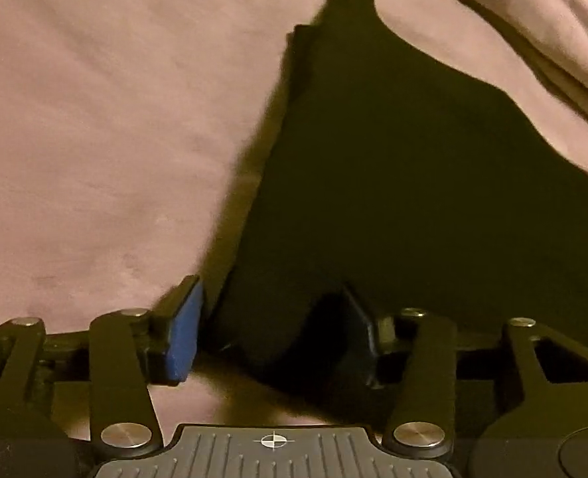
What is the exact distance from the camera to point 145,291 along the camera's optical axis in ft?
0.510

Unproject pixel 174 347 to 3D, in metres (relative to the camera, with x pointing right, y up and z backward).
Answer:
(-0.026, -0.024, -0.104)

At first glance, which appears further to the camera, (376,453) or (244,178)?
(244,178)

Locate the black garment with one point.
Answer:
[437, 198]

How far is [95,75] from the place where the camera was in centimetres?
17.9

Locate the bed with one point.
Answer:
[5,65]

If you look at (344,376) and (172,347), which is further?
(344,376)

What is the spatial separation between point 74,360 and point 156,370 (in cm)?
1.8

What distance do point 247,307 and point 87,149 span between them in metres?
0.080

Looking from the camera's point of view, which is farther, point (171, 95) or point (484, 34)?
point (484, 34)

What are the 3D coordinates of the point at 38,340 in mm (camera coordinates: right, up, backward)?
(-49, -21, -87)

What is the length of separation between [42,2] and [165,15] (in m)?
0.060

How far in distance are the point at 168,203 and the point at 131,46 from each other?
0.076 m

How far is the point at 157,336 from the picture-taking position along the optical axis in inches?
4.10

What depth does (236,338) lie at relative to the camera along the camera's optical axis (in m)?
0.149

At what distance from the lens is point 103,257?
0.151 meters

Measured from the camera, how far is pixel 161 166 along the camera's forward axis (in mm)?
180

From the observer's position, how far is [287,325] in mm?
158

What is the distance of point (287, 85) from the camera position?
0.235 meters
